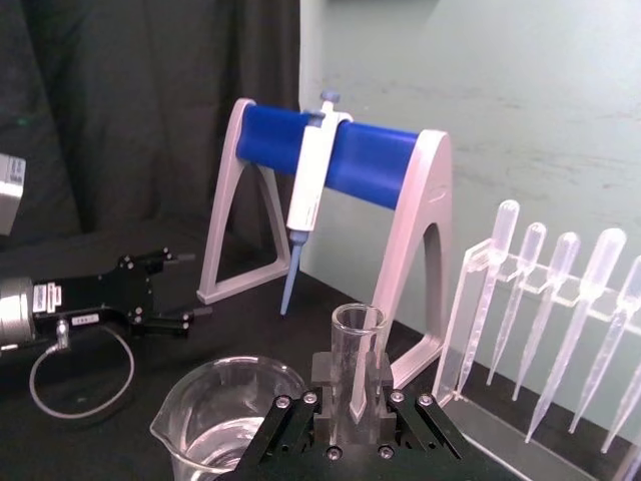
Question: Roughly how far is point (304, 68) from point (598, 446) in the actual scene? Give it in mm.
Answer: About 854 millimeters

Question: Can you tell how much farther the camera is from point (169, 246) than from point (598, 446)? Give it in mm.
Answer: About 325 millimeters

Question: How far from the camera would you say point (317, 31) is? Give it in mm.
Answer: About 856 millimeters

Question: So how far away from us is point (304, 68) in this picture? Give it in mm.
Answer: About 908 millimeters

